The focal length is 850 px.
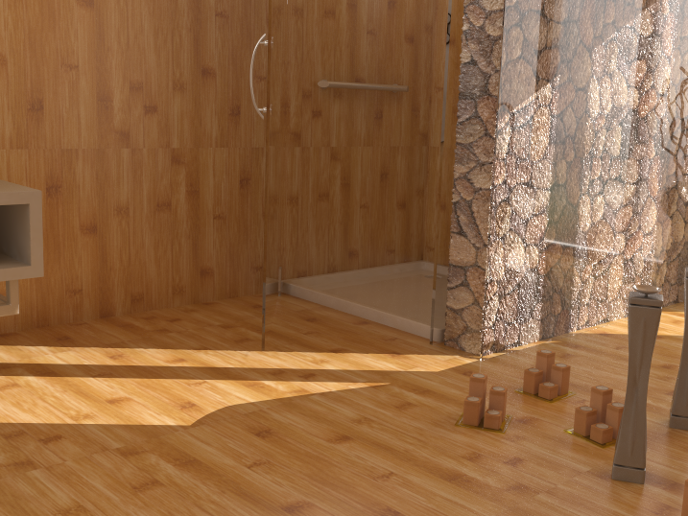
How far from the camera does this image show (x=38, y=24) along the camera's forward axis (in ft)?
9.93

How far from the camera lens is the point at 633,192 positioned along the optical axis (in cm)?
347

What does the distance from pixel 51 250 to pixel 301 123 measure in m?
1.24

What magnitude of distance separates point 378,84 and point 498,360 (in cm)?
164

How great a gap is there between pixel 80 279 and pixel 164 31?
101 centimetres

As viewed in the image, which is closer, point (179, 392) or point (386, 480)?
point (386, 480)

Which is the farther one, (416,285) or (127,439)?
(416,285)

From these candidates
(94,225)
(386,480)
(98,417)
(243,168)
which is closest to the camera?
(386,480)

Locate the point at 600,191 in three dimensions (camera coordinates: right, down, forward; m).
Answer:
(1.01, -0.26, 3.30)

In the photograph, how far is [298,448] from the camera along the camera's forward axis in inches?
86.5

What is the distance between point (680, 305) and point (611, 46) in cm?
137

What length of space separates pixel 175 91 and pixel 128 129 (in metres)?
0.25

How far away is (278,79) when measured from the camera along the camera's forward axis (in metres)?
3.22

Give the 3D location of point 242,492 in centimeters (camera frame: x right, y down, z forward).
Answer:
(-23, 53, 195)

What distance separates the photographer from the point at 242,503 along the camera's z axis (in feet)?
6.24

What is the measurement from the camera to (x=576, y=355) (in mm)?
3070

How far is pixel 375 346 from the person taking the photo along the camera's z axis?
3.10m

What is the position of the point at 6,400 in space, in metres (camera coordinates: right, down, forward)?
(-0.96, 0.40, 2.48)

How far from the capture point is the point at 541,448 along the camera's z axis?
223cm

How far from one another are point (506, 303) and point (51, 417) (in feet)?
5.05

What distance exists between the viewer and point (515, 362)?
2970 millimetres

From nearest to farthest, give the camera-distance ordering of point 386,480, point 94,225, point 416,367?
point 386,480 < point 416,367 < point 94,225

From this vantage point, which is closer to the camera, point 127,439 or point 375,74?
point 127,439
